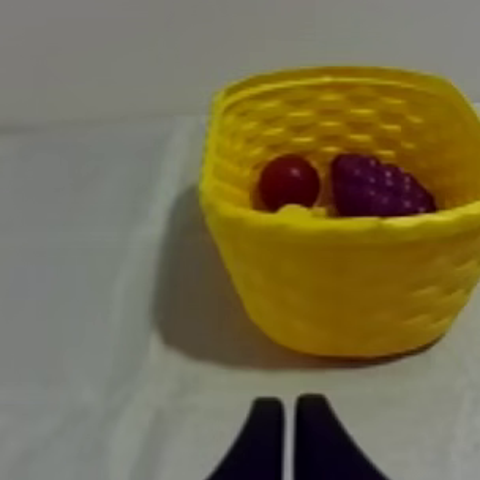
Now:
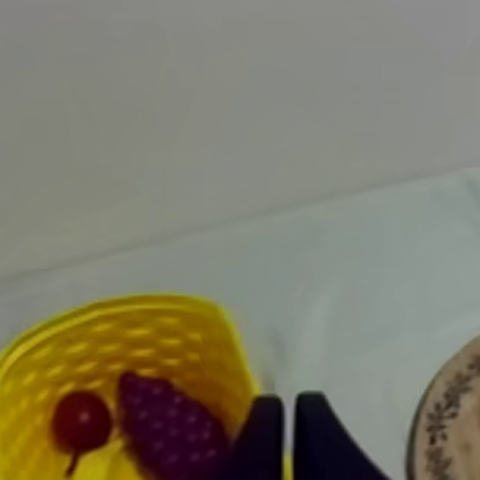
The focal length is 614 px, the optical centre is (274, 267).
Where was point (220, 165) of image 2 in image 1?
[443, 37]
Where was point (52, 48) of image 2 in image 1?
out of view
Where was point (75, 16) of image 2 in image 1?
out of view
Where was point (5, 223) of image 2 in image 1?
[237, 51]
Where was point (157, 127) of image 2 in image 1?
out of view
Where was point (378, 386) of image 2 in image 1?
out of view
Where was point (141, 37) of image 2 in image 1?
out of view
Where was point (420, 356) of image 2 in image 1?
out of view
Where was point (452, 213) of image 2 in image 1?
out of view
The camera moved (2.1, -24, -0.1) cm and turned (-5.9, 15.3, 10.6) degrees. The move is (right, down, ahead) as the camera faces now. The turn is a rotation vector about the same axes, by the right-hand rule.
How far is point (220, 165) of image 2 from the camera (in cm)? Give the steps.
In image 1: (443, 37)
Lens distortion: too large to triangulate
Estimated depth ≈ 64.7 cm
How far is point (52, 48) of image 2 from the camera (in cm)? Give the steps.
In image 1: out of view, so can't triangulate
Estimated depth ≈ 51.2 cm
